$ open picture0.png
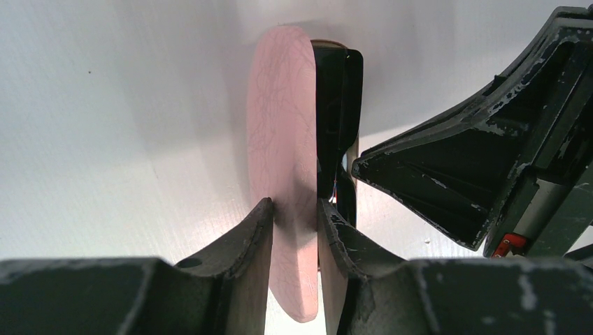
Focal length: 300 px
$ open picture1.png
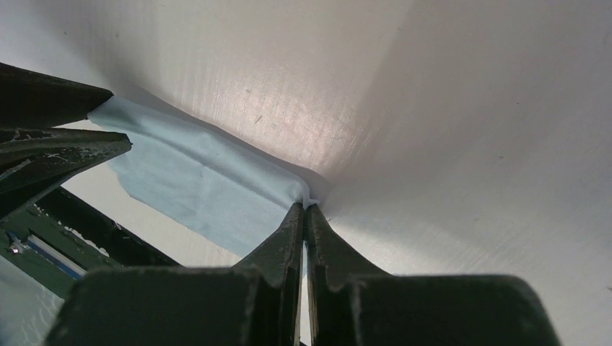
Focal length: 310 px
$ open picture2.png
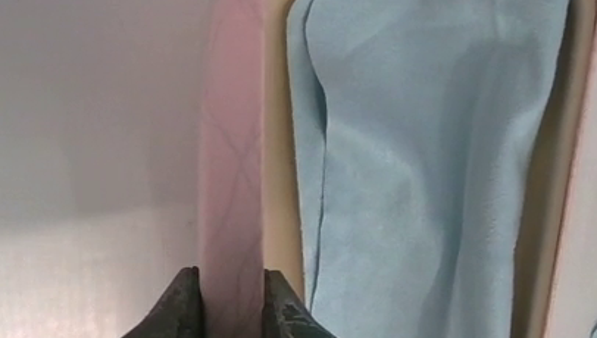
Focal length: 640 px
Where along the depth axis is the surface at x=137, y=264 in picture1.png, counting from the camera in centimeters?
24.4 cm
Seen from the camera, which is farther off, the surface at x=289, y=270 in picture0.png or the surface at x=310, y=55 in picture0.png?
the surface at x=289, y=270 in picture0.png
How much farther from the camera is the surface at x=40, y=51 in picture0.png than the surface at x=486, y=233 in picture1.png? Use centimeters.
4.3 cm
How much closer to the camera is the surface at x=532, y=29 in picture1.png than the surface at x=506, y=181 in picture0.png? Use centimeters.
3.6 cm
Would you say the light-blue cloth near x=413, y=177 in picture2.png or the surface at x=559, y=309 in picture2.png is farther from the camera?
the surface at x=559, y=309 in picture2.png
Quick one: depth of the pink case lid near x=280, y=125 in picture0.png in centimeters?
13.4 cm
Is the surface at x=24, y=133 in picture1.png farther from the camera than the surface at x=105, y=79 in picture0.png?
no
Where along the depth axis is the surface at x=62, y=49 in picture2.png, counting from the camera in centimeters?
15.0 cm
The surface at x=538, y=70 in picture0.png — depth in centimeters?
10.1 cm
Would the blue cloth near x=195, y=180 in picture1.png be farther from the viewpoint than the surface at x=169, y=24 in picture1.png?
yes
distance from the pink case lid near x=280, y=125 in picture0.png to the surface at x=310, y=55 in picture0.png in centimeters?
3.2 cm
